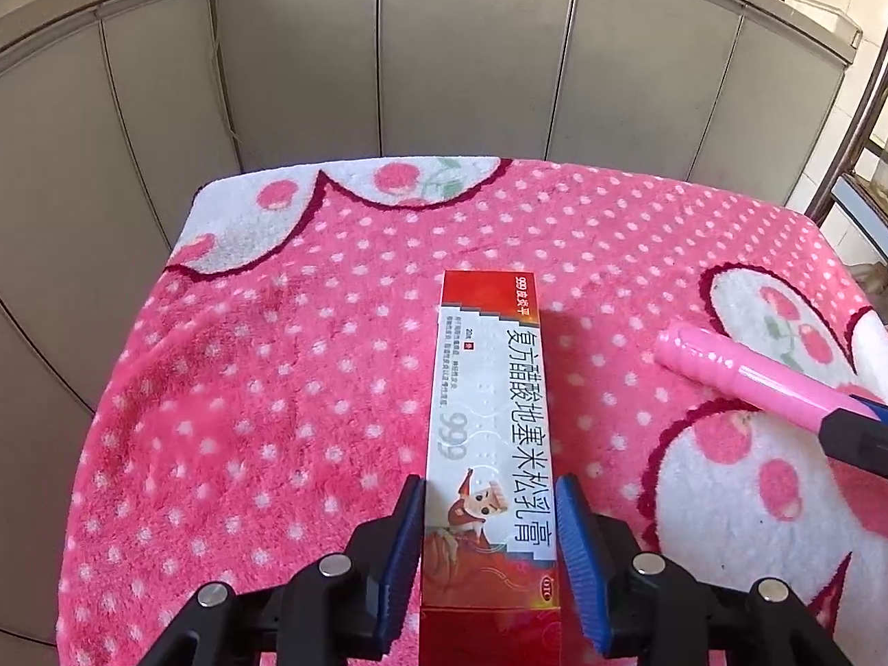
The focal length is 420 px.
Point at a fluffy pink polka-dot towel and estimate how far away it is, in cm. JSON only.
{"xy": [305, 353], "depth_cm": 17.6}
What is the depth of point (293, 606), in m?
0.064
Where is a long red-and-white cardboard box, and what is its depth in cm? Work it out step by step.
Pixel: (489, 435)
Edge pixels: (426, 477), (551, 477)
Span in pixels = 551 − 426 = 125 px
True span ≈ 3.9 cm
Distance = focal length × true span / span in pixels = 420 × 3.9 / 125 = 13.1 cm
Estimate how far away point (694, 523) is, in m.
0.151
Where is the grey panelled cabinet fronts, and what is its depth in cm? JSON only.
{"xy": [469, 53], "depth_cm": 69.4}
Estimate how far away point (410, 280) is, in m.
0.207
